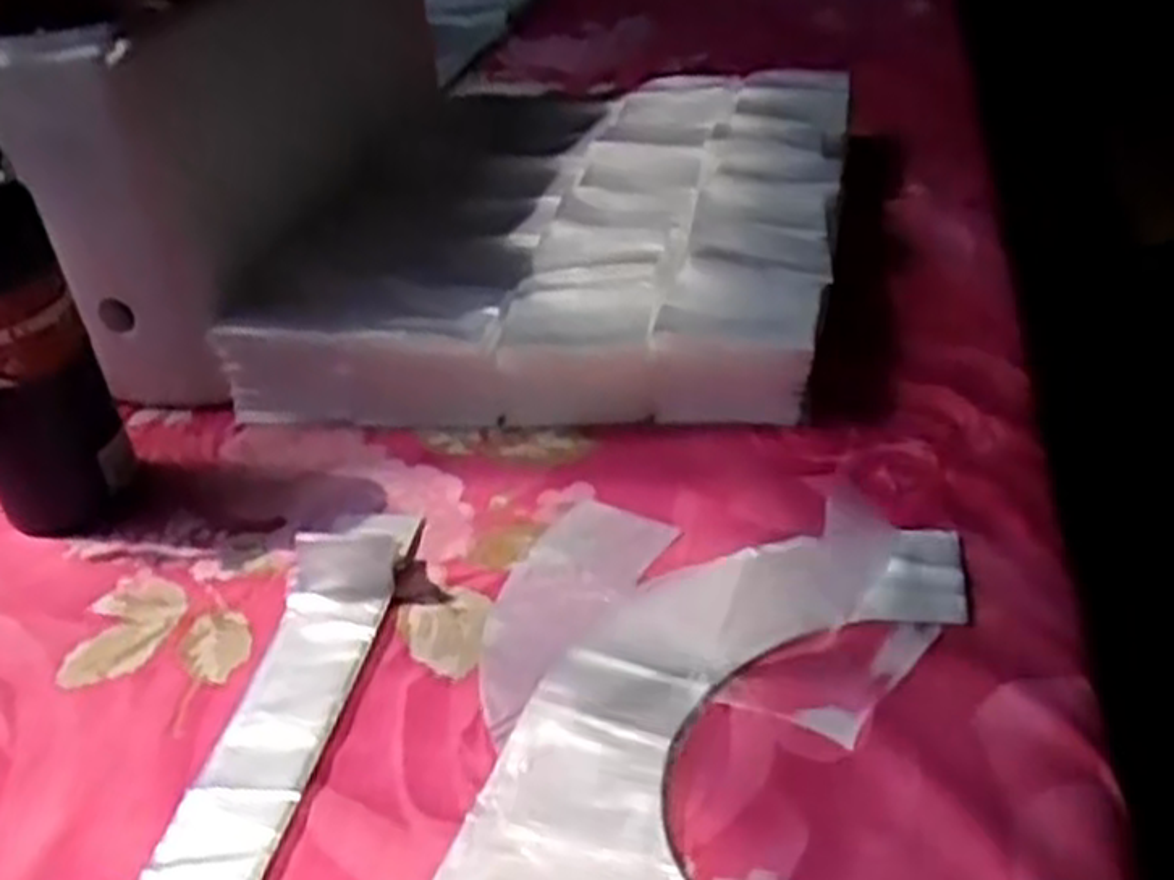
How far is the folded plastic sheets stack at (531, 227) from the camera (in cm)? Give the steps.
Edges: (211, 327), (819, 327)
Actual size: about 42.6 cm
Apparent size = 819 - 211 = 608 px
Focal length: about 1240 px
Depth = focal length * actual size / apparent size = 1240 * 42.6 / 608 = 86.9 cm
